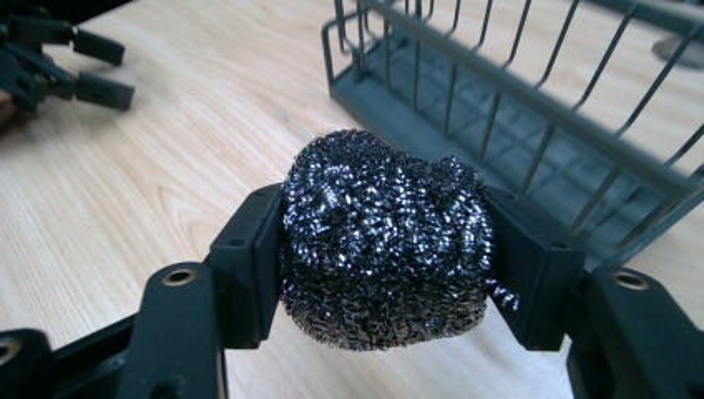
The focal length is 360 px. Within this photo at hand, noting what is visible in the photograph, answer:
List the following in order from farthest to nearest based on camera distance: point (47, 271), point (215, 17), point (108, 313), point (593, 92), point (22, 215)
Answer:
point (215, 17) → point (593, 92) → point (22, 215) → point (47, 271) → point (108, 313)

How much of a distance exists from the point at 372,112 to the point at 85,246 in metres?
0.214

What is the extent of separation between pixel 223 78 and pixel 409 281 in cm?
31.7

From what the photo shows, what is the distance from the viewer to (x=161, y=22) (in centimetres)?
42.1

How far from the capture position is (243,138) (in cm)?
28.4

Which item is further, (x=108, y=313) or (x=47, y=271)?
(x=47, y=271)

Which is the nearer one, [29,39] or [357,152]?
[357,152]

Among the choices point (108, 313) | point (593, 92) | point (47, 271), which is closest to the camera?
point (108, 313)

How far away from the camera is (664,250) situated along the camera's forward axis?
0.198 meters

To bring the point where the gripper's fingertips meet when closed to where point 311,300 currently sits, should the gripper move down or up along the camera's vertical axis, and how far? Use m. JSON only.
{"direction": "down", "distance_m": 0.018}

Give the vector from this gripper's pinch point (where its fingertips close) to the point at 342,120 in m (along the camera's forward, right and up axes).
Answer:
(0.173, -0.016, 0.069)

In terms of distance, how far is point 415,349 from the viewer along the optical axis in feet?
0.587

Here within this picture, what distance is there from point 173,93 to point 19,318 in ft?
0.684

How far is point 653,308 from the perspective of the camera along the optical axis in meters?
0.060

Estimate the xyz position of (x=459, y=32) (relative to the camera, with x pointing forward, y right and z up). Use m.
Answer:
(0.349, 0.105, 0.162)

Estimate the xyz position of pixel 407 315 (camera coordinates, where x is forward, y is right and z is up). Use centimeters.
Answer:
(8.6, 1.3, -2.8)

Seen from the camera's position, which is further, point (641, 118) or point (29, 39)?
point (29, 39)

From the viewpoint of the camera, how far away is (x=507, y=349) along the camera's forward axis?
0.574 ft

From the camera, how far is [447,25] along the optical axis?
358 millimetres

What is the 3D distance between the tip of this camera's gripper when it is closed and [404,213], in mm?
26

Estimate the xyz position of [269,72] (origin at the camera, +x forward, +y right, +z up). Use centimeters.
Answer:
(33.6, -7.6, 11.8)

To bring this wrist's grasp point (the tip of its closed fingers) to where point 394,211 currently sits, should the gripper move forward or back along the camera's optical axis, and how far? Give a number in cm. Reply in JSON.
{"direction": "back", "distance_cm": 2.6}

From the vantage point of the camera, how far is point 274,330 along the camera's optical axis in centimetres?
19.1

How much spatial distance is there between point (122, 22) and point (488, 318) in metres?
0.507

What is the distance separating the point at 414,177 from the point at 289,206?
33 millimetres

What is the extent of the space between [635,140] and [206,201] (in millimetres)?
298

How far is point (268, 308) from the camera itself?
3.21 inches
